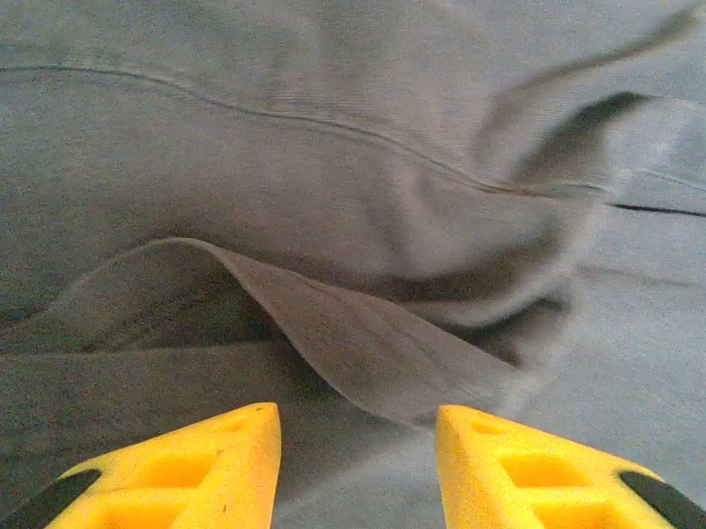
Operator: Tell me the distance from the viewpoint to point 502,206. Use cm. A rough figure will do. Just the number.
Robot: 14
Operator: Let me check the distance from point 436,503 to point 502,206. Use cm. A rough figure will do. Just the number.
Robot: 10
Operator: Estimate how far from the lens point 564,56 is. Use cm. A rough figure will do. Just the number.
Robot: 18
